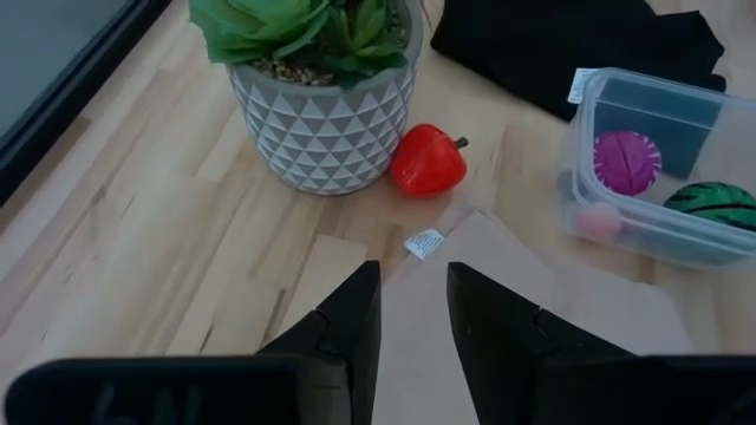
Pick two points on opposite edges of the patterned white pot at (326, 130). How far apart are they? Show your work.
Real span ≈ 12.1 cm
Edges: (256, 141), (412, 83)
Span in pixels = √((412 - 256)² + (141 - 83)²) = 166 px
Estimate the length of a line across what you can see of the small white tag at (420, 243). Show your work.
Real span ≈ 2.5 cm
Edges: (412, 252), (435, 230)
Span in pixels = √((435 - 412)² + (252 - 230)²) = 32 px
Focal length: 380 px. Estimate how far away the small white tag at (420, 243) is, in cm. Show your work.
Depth = focal length · real span / span in pixels = 380 · 2.5 / 32 = 29.7 cm
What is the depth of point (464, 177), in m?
0.345
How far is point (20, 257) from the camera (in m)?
0.293
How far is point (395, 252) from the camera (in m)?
0.311
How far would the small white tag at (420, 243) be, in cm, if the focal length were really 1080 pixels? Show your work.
Depth = focal length · real span / span in pixels = 1080 · 2.5 / 32 = 84.4 cm
